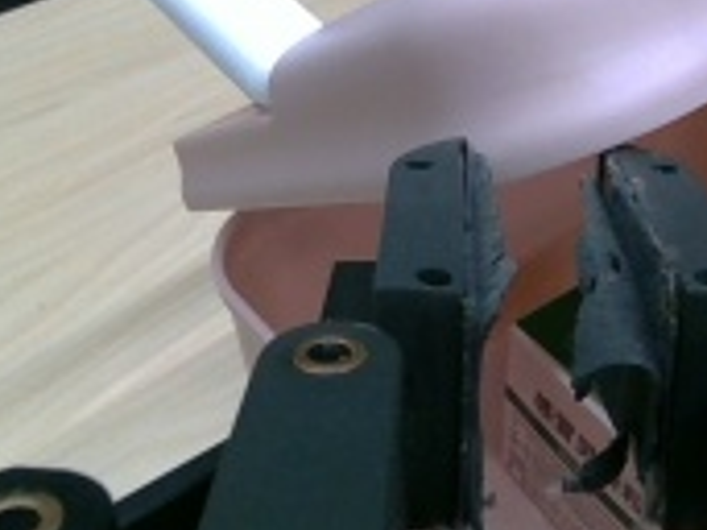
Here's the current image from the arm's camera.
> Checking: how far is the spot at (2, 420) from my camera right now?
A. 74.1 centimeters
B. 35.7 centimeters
B
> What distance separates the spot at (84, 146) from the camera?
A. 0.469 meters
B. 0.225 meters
A
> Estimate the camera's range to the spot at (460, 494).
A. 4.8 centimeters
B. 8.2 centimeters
B
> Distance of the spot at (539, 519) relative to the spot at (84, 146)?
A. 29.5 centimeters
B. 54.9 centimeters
A
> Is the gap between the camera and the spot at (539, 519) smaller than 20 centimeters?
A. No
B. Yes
A
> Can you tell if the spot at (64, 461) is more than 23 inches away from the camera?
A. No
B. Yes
A
